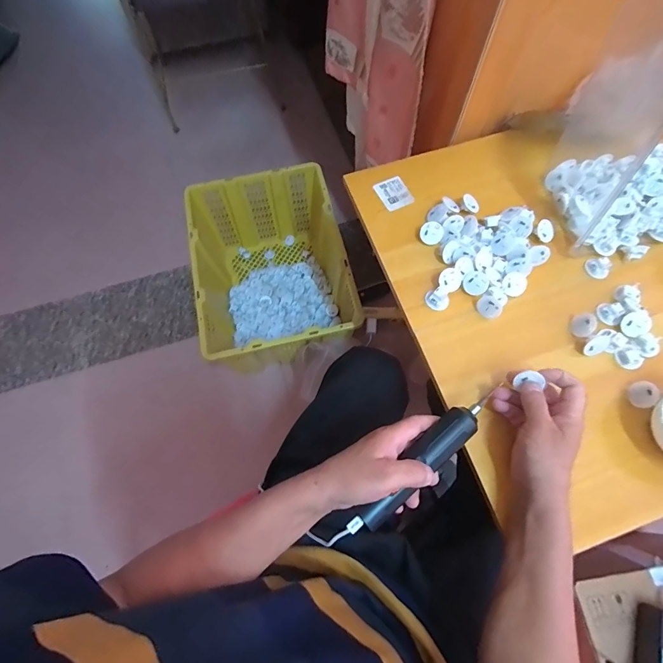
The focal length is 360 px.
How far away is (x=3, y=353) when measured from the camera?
0.997 metres

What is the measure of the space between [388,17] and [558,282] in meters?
0.510

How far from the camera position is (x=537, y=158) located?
575mm

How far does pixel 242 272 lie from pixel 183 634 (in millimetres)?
952

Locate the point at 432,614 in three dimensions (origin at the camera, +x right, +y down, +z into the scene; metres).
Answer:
(0.122, 0.340, 0.429)

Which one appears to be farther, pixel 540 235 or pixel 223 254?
pixel 223 254

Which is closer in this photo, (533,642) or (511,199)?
(533,642)

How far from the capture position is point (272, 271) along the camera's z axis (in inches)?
41.81

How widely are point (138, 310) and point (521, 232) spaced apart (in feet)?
3.255

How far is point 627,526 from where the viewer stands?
400mm

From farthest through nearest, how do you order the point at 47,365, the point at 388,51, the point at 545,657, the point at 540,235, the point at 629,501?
1. the point at 47,365
2. the point at 388,51
3. the point at 540,235
4. the point at 629,501
5. the point at 545,657

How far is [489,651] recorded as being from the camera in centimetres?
32.5

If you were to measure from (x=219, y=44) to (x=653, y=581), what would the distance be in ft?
6.724

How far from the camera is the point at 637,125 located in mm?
566

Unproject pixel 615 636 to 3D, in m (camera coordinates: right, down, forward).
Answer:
(0.458, 0.492, 0.576)

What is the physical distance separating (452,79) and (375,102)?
0.549 feet

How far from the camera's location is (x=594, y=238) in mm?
513

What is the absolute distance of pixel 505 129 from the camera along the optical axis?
0.625m

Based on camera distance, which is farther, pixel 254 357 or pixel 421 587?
pixel 254 357

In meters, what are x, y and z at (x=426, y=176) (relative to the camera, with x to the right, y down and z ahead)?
(0.156, -0.256, 0.589)

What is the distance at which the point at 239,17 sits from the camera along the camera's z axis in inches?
55.82

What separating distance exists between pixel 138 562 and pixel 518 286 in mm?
551

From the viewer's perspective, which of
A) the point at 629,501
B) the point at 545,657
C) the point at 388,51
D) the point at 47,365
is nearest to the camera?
the point at 545,657
